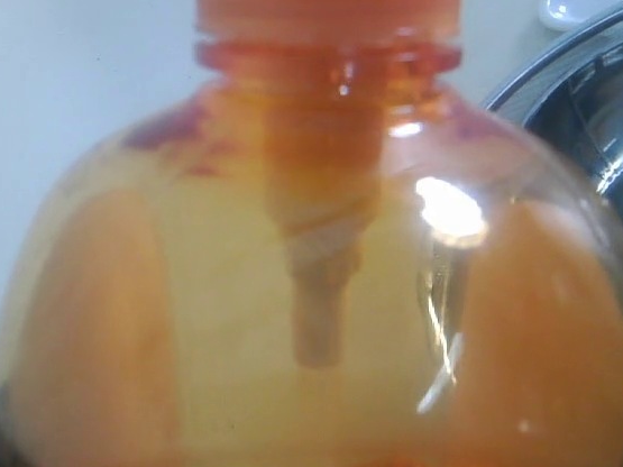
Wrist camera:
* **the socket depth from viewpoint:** socket not visible
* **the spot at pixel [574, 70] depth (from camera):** 0.209 metres
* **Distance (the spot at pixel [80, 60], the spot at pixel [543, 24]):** 0.331 metres
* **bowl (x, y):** [620, 145]
